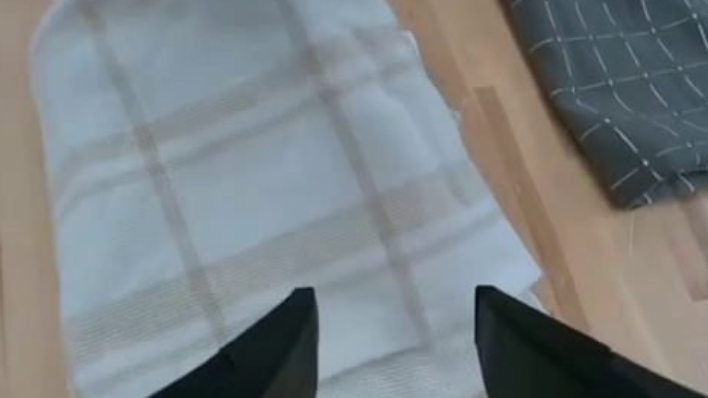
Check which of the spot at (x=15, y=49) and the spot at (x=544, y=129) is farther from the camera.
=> the spot at (x=544, y=129)
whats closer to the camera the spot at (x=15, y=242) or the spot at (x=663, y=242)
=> the spot at (x=15, y=242)
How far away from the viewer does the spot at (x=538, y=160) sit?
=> 0.303 m
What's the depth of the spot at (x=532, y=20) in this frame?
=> 0.329 m
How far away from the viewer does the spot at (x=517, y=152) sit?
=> 0.302 m
